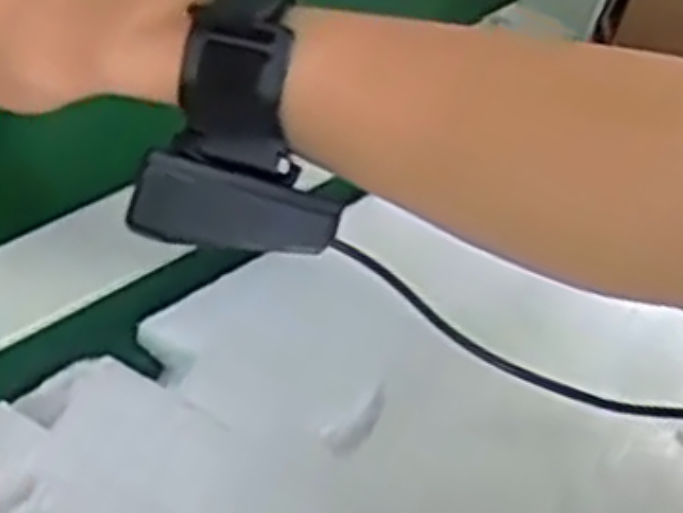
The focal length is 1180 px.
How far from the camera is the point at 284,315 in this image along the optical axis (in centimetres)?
43.5

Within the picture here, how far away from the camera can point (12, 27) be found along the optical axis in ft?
1.32

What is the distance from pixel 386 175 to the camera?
401 millimetres

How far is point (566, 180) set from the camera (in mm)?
372

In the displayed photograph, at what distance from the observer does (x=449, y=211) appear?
1.305ft

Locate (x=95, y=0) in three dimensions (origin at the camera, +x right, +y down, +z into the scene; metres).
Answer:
(-0.083, -0.087, 0.392)

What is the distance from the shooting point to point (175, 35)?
382mm

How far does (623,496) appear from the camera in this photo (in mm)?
424

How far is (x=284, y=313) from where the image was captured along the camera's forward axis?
43.7cm

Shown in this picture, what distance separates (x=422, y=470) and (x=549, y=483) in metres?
0.04

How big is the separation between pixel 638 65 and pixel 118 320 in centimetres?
18.9

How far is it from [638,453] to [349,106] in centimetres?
15.5

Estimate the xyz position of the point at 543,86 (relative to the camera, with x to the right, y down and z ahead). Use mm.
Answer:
(58, -52, 371)

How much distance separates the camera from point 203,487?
38.5cm

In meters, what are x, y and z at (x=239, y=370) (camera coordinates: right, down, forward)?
(-0.036, 0.039, 0.415)
